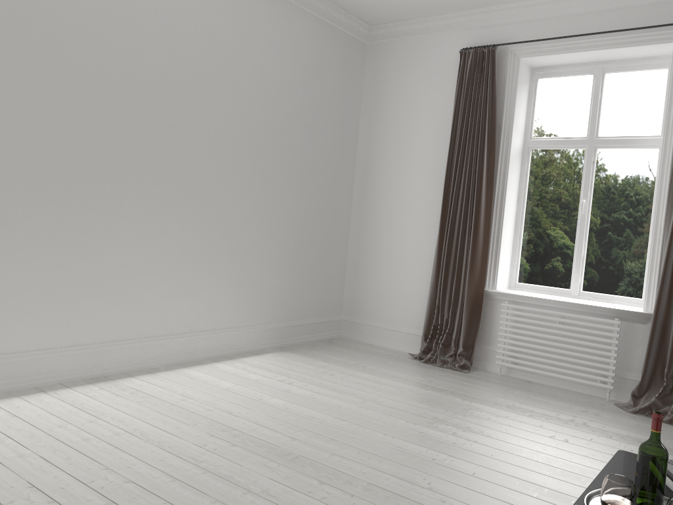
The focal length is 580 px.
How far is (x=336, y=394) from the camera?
3.80 m

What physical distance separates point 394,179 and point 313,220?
87 cm

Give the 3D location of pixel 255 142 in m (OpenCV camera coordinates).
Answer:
(-0.64, -0.87, 4.63)

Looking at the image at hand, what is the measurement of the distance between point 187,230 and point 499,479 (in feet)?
8.67

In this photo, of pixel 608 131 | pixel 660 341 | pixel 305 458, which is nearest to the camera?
pixel 305 458

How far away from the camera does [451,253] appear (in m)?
4.98

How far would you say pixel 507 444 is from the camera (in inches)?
124

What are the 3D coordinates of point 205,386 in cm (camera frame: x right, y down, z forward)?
(-83, 85, 370)

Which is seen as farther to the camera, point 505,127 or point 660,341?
point 505,127

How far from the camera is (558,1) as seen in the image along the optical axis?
4561 mm

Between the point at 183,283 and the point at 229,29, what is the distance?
1895 mm

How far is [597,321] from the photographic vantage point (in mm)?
4291

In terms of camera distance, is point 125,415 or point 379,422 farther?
point 379,422

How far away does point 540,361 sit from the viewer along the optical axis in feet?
14.9

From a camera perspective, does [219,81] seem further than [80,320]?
Yes

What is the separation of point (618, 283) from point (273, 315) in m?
2.82

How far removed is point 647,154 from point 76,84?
410 centimetres

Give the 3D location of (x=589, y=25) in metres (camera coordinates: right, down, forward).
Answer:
(1.94, -1.74, 4.47)

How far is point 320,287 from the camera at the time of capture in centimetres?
549

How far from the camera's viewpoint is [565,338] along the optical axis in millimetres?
4423

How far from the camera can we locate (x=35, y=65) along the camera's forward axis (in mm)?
3231

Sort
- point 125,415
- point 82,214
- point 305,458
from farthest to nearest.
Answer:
point 82,214
point 125,415
point 305,458

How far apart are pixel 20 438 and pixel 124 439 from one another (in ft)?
1.47
